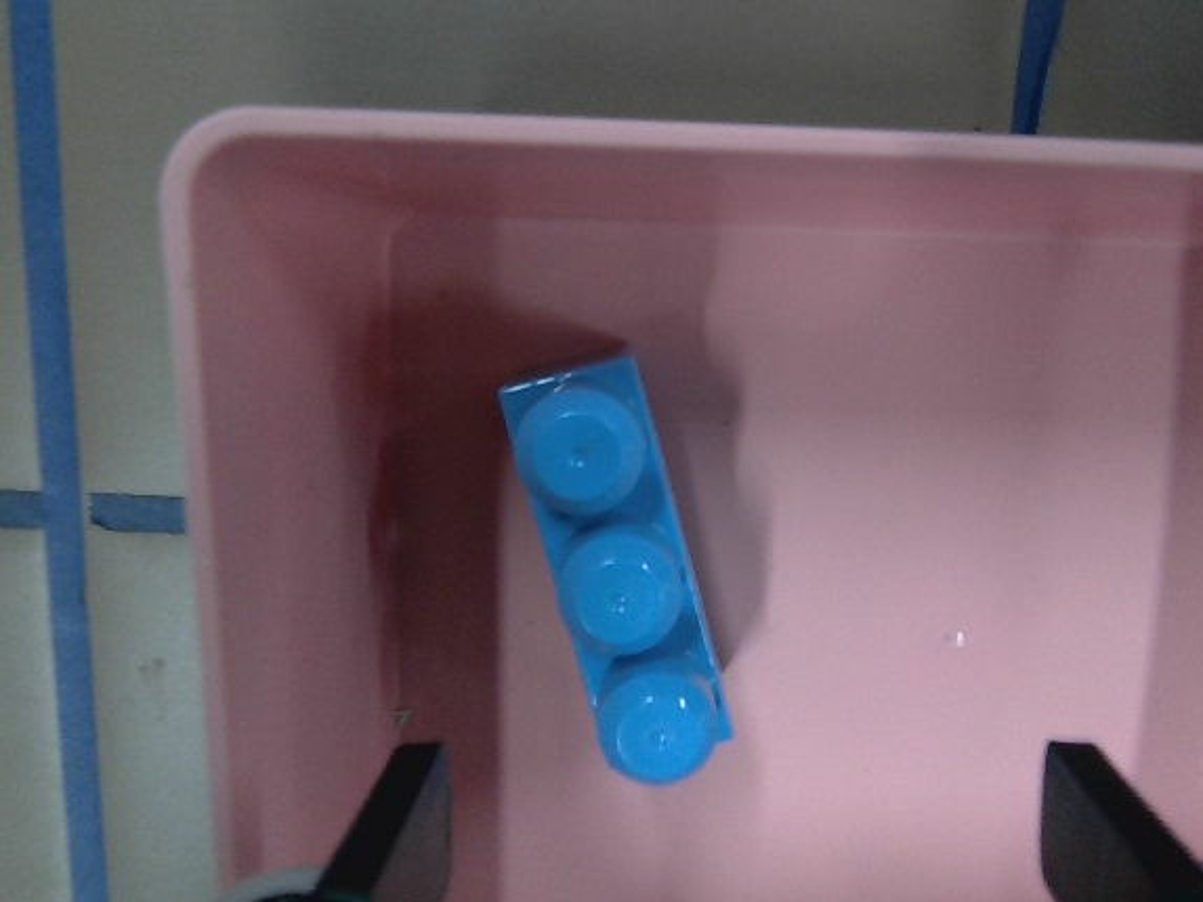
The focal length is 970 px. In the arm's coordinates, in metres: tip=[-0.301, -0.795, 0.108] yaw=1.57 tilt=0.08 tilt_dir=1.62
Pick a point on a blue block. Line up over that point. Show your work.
Blue block: pixel (580, 422)
Going straight down, the gripper lands at: (712, 628)
Offset right in the image ≈ -0.028 m
Offset up in the image ≈ 0.051 m
Image right, in the arm's axes = (cos(yaw), sin(yaw)) = (cos(1.57), sin(1.57)) = (0.001, 1.000)
Image up, in the arm's axes = (-sin(yaw), cos(yaw)) = (-1.000, 0.001)
Move = offset right × image right + offset up × image up = -0.028 × (0.001, 1.000) + 0.051 × (-1.000, 0.001) = (-0.051, -0.028) m
Goal = tip + move = (-0.301, -0.795) + (-0.051, -0.028) = (-0.352, -0.823) m
Length of the move = √((-0.051)² + (-0.028)²) = 0.058 m
Lined up already (within 0.02 m)? 0.058 ≥ 0.02, so no
